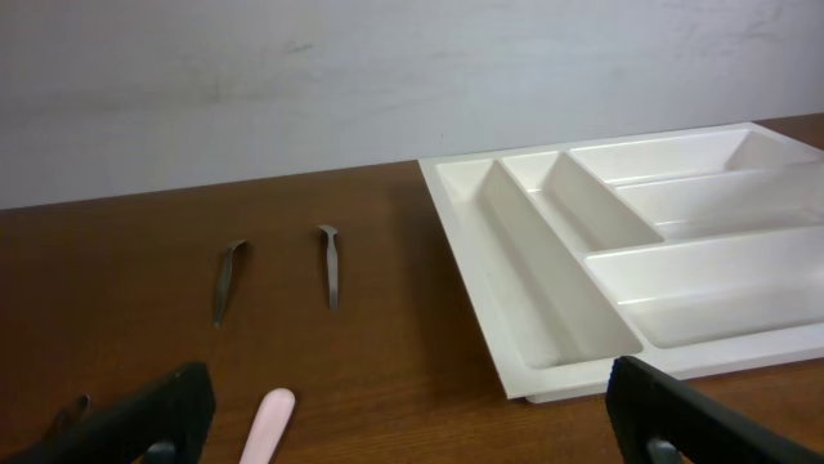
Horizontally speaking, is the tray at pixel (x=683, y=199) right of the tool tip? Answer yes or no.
yes
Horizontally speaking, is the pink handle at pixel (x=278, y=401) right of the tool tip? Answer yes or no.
no
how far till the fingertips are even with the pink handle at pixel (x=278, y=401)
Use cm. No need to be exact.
13 centimetres
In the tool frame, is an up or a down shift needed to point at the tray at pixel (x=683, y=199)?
down
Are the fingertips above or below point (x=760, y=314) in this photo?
below
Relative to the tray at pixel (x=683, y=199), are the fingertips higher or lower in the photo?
lower
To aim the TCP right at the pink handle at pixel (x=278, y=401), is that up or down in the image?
down
